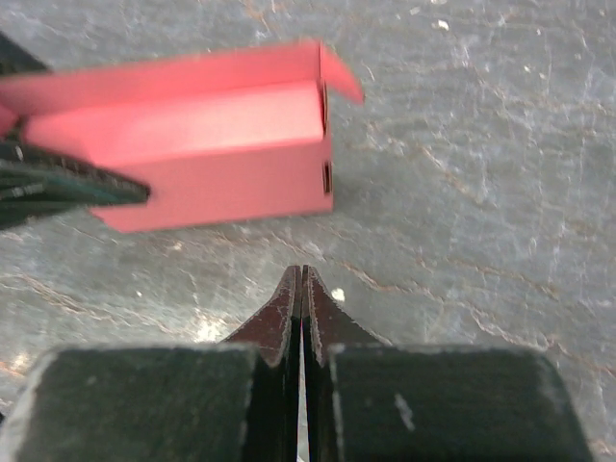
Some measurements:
### camera distance: point (93,315) less than point (218,101)? (yes/no)
No

### Which of point (332,59) and point (513,297) is at the front, depth-wise?
Point (332,59), it seems.

### How far into the scene is point (387,136), counting from the camera? I need it in millimeters.
I'd estimate 236 mm.

### Depth reading at point (238,151)? I need it in millimeters.
Around 148 mm.

